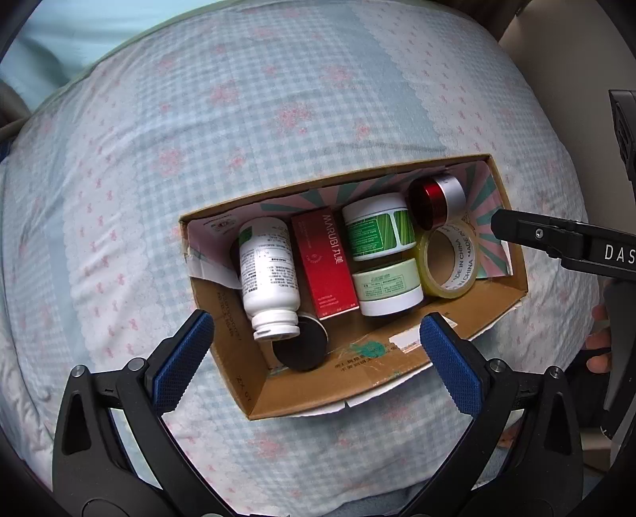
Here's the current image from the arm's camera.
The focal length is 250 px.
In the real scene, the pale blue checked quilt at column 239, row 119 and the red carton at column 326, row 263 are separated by 0.213m, point to point.
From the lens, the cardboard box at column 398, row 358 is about 0.191m away.
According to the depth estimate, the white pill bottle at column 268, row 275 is 0.193m from the camera.
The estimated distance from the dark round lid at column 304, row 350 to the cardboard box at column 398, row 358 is 0.086m.
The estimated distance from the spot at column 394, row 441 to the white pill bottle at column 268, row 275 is 0.297m.
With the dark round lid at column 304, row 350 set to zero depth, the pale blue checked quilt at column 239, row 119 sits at 0.063m.
